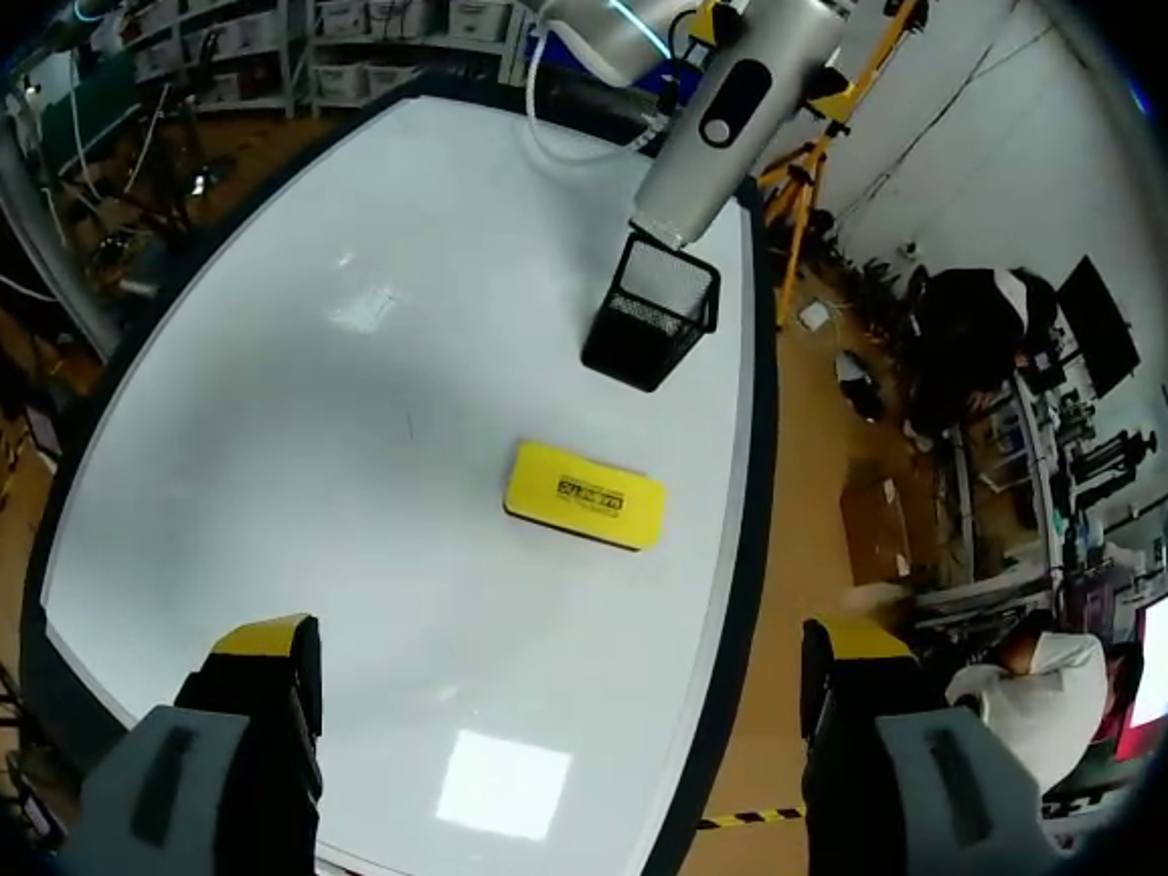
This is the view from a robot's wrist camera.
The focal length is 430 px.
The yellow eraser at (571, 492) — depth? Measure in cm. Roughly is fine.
Around 28 cm.
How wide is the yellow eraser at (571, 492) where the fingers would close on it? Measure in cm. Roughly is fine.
Around 5 cm.
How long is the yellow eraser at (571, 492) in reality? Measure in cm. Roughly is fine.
Around 11 cm.
